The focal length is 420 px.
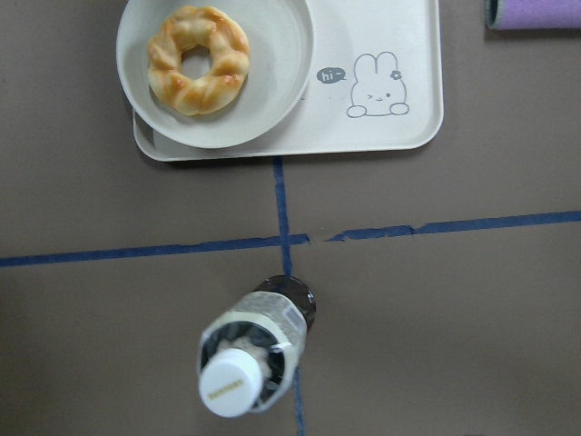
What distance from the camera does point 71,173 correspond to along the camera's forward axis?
0.453 m

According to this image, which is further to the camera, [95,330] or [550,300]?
[95,330]

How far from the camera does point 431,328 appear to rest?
408 millimetres

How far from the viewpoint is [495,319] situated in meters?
0.401

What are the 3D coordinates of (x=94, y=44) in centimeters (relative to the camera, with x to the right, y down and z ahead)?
(-21.2, -18.5, 45.1)

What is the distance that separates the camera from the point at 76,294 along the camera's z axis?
450 millimetres

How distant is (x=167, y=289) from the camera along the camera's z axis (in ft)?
1.439

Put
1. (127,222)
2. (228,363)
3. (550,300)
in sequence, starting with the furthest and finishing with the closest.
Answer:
(127,222) > (550,300) > (228,363)

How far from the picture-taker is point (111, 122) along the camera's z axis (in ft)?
1.471

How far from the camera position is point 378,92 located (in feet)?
1.362

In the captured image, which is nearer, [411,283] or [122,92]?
[411,283]

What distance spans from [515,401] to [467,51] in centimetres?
33.9

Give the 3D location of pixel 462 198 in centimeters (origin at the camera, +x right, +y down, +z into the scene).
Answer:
(16.5, -1.8, 40.6)

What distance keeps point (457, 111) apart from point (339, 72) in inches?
4.78

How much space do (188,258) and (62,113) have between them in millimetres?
211

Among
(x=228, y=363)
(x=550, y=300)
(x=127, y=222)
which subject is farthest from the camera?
(x=127, y=222)

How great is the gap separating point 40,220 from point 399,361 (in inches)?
15.98

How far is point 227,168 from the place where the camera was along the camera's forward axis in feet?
1.421

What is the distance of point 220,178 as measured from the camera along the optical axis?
1.424 ft

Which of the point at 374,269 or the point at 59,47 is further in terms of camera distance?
the point at 59,47

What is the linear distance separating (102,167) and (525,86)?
0.435 meters

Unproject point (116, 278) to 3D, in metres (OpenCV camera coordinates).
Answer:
(-0.186, 0.065, 0.445)

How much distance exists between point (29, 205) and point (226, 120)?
238 mm
